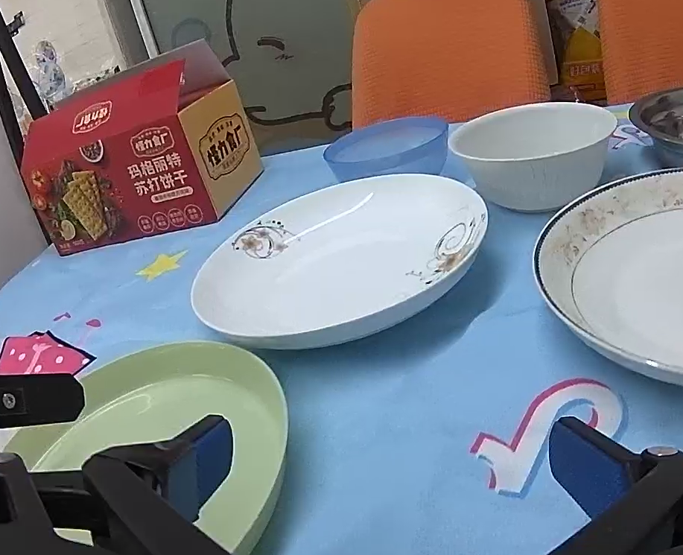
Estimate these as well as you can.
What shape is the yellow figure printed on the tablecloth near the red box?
It is shaped like a star.

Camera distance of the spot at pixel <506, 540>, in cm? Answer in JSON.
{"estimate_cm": 16.0}

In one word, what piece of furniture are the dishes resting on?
Table

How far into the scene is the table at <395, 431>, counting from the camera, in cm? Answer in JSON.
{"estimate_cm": 22.0}

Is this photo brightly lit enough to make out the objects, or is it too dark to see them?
It is lit well enough to make out the objects clearly.

